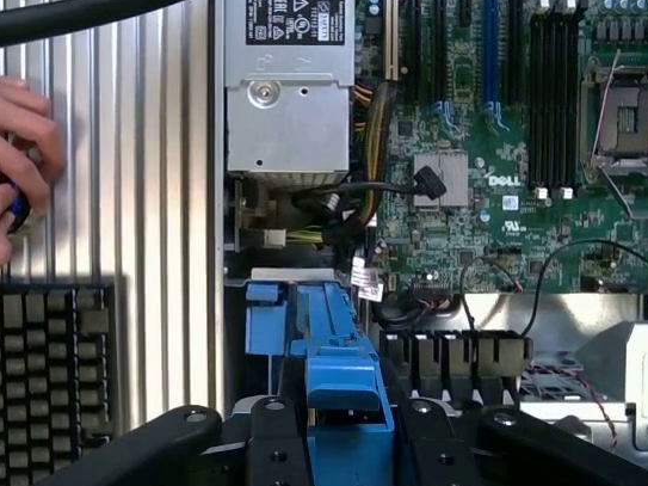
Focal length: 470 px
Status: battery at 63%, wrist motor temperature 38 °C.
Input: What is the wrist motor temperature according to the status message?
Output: The wrist motor temperature is 38 °C.
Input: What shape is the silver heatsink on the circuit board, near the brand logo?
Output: Square
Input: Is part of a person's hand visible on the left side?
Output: Yes, at the left edge
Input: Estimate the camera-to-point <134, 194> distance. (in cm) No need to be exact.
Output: Around 40 cm
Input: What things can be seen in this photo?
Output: Circuit board, power supply, blue plastic parts, cables, keyboard, hand, gripper
